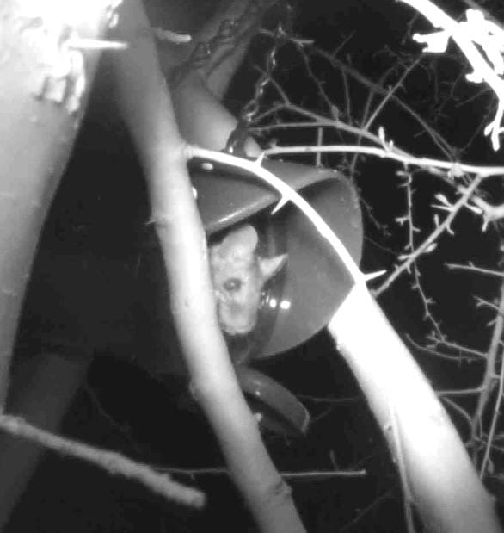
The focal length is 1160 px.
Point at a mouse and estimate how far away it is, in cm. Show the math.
Position in the image: (241, 278)
Edges: (236, 335), (244, 224)
Size in pixels = sqrt((244 - 236)^2 + (335 - 224)^2) = 111 px
Physical size: about 5.5 cm
Depth = focal length * physical size / size in pixels = 1160 * 5.5 / 111 = 57.5 cm
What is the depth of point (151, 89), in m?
0.495
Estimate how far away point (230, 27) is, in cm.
59.3
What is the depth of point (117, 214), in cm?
54.7
